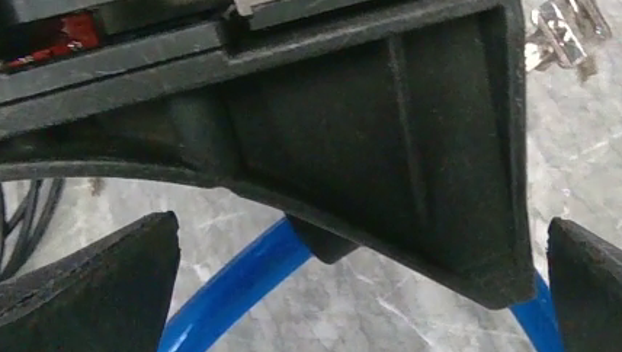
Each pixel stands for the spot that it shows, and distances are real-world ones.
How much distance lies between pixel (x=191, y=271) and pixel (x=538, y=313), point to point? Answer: 20.3 cm
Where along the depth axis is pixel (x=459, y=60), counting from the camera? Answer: 11.7 cm
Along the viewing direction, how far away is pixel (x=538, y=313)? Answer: 17.3 cm
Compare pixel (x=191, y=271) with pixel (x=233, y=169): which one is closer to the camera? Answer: pixel (x=233, y=169)
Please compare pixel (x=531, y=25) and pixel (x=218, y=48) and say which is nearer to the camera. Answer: pixel (x=218, y=48)
